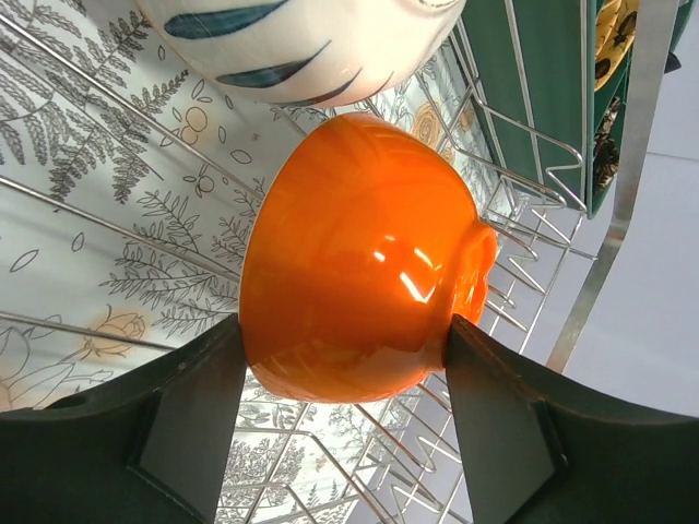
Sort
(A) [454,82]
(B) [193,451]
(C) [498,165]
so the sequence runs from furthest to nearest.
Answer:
(C) [498,165]
(A) [454,82]
(B) [193,451]

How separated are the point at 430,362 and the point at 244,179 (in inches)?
4.10

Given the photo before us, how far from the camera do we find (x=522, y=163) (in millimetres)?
328

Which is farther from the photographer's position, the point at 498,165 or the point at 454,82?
the point at 498,165

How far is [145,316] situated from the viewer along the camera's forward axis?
163 millimetres

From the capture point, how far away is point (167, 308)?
0.557ft

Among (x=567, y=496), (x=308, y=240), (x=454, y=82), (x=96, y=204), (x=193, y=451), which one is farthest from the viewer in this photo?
(x=454, y=82)

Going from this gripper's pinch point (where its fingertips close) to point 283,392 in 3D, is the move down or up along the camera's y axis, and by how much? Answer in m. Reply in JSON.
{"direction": "down", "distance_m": 0.021}

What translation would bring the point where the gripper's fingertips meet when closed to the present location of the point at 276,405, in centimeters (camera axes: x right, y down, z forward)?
(-4.2, 6.2, 10.3)

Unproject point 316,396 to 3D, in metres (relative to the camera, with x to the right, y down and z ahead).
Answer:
(-0.011, 0.041, 0.134)

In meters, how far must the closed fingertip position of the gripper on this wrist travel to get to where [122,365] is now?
0.09

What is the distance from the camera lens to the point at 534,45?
0.21 m

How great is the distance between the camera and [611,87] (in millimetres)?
337

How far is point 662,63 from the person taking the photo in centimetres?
19.2

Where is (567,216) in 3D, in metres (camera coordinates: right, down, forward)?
(0.263, -0.061, 0.516)

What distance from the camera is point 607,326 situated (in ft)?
1.46

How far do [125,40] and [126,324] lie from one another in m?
0.10

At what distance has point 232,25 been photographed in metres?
0.09

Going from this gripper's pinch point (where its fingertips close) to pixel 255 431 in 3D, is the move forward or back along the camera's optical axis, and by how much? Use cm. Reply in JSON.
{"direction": "forward", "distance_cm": 9.3}

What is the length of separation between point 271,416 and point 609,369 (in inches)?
13.97

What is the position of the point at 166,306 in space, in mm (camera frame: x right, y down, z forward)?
(-72, 16, 169)

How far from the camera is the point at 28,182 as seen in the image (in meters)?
0.12

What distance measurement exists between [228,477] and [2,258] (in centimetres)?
17.3

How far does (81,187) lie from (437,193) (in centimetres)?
10.8

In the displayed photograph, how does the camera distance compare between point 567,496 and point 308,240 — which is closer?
point 567,496

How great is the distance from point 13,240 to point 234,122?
0.08 meters

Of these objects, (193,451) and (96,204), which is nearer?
(193,451)
